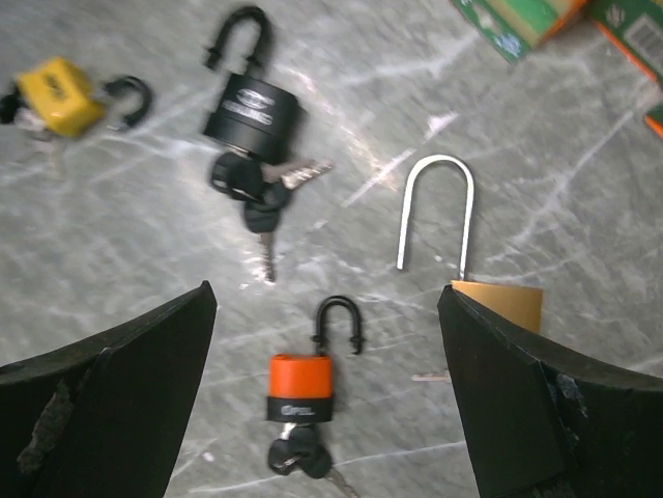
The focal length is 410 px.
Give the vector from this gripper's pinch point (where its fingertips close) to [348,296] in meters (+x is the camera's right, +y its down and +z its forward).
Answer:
(0.012, 0.016, 0.137)

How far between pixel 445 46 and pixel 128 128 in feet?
0.79

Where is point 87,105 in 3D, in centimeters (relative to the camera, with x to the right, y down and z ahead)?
(-18.5, -10.4, 29.7)

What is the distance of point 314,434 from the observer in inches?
10.91

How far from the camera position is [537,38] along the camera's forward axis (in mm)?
249

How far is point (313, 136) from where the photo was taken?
0.29 meters

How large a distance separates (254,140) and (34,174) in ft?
0.67

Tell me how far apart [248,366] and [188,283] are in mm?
77

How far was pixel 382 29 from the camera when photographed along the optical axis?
27.9 centimetres

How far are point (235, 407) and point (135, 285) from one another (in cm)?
12.1

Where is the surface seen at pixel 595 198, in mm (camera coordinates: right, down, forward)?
(163, -31, 258)

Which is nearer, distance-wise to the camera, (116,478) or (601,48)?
(116,478)

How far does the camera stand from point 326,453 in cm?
28.6

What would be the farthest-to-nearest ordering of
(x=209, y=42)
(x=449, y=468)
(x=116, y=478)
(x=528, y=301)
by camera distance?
1. (x=209, y=42)
2. (x=449, y=468)
3. (x=528, y=301)
4. (x=116, y=478)

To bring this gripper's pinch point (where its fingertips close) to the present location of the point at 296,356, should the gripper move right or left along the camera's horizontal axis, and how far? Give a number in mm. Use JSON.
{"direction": "left", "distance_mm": 24}

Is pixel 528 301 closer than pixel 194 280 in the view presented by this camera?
Yes

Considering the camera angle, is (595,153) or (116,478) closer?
(116,478)

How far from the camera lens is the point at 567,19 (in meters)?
0.24

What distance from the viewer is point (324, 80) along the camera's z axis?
0.940ft

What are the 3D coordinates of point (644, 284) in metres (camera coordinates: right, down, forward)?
(0.192, 0.024, 0.253)

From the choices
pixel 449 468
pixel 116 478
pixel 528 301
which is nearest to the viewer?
pixel 116 478

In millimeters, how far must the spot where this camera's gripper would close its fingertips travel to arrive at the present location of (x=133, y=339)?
70

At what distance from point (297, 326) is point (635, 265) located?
0.23m

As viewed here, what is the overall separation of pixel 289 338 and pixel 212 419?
8.8 cm

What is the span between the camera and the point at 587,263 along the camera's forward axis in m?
0.26

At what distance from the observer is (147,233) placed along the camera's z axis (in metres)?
0.31

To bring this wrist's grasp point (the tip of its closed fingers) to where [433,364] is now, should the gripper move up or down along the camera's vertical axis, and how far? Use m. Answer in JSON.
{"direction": "down", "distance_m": 0.062}
